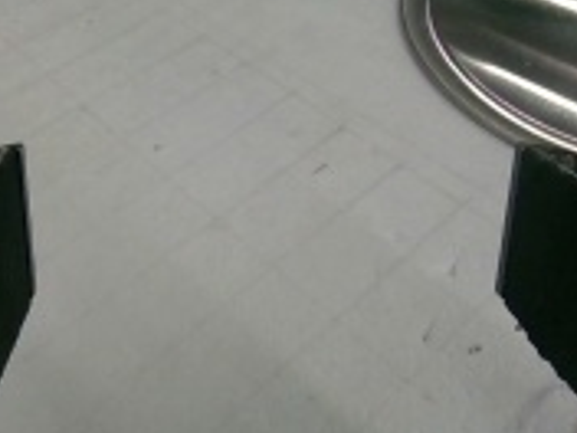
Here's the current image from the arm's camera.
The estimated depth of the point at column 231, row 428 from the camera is 14.4cm.
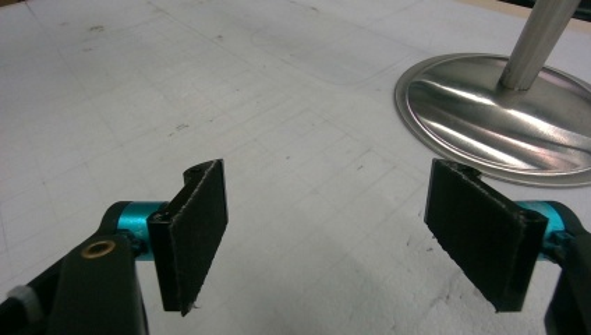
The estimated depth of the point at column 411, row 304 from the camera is 12.6cm.
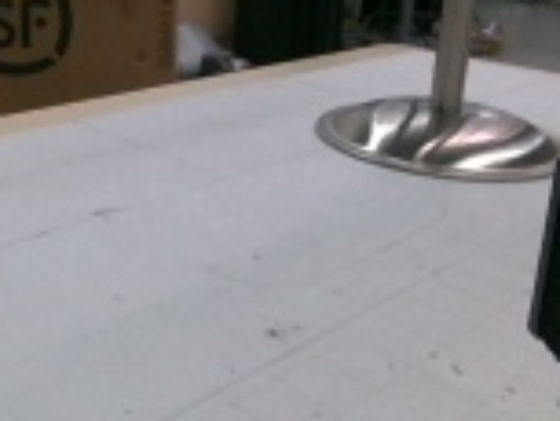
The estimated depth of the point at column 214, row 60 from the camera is 260.9cm.
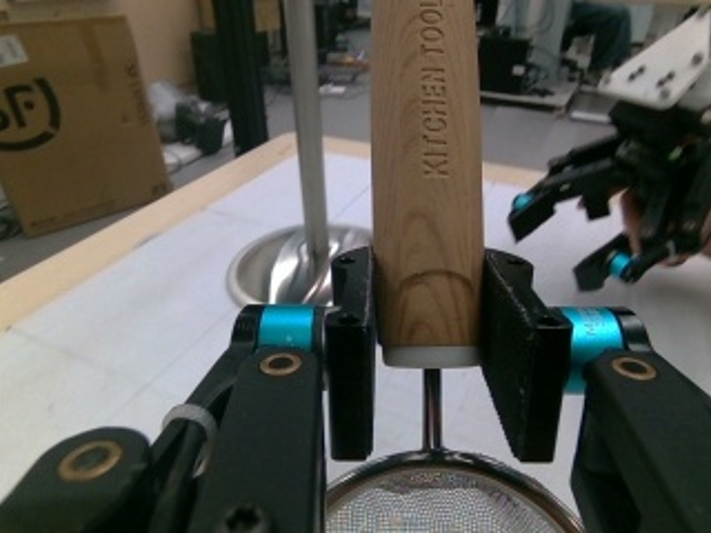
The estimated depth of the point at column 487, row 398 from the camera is 28.6cm.
